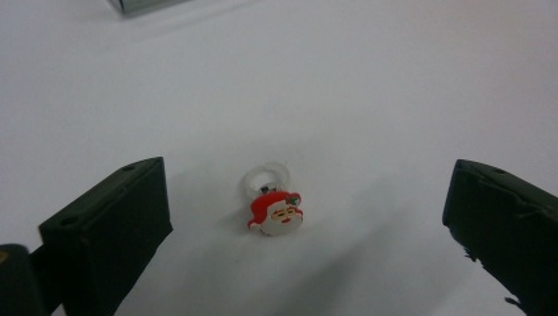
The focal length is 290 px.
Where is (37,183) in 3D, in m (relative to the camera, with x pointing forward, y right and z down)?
(0.124, -0.106, 0.011)

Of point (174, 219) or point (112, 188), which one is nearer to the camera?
point (112, 188)

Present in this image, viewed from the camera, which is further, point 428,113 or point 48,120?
point 428,113

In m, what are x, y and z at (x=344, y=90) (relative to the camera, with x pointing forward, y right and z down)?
(0.174, 0.040, -0.042)

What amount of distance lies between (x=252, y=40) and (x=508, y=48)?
19.6cm

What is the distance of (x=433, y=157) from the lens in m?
0.157

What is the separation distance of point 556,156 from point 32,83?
0.298 m

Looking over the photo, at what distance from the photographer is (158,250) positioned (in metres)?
0.117

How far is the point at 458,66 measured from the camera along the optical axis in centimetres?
19.9

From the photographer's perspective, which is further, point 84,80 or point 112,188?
point 84,80

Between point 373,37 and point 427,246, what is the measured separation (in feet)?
0.479

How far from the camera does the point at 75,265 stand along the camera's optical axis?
0.192 feet

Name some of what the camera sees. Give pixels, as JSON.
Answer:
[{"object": "small Santa ring", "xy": [273, 204]}]

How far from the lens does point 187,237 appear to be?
121mm

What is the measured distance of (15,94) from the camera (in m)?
0.145

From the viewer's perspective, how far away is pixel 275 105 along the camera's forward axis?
0.162m

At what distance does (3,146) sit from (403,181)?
7.60 inches

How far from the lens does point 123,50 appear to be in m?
0.168
